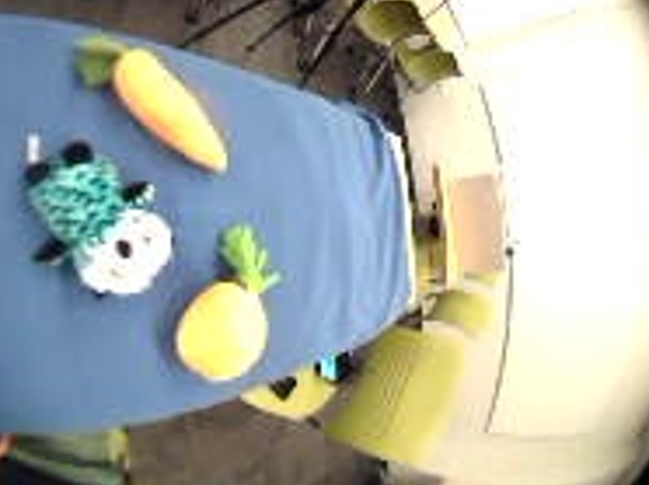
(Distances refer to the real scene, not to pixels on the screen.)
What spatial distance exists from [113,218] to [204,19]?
150.7 centimetres

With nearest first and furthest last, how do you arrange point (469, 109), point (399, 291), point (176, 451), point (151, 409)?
point (151, 409)
point (399, 291)
point (176, 451)
point (469, 109)

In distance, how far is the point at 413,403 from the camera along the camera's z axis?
86.8 centimetres

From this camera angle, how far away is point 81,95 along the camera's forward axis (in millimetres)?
163

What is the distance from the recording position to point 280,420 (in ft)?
4.563

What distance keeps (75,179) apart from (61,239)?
0.063 meters

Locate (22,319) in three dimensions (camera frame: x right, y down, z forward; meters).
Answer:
(-0.253, 0.078, 0.125)

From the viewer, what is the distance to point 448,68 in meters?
1.790

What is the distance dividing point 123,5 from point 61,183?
1368 mm

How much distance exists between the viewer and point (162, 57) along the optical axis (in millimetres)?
233

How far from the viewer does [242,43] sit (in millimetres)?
1200

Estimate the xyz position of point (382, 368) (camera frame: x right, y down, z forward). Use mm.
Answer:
(239, 478, 983)

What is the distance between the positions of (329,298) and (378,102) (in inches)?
96.59

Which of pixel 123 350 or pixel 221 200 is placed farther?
pixel 221 200

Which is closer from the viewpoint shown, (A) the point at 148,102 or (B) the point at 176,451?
(A) the point at 148,102

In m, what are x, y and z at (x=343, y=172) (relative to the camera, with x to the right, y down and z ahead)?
(0.041, -0.134, 0.510)

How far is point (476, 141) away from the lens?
242.7cm

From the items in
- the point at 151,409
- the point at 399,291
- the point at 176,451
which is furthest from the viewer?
the point at 176,451

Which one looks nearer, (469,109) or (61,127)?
(61,127)

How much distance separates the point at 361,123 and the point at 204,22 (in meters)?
1.193

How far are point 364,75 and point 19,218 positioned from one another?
2629mm

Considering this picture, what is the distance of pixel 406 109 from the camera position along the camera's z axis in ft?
9.144

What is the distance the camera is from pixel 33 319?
13.3 cm
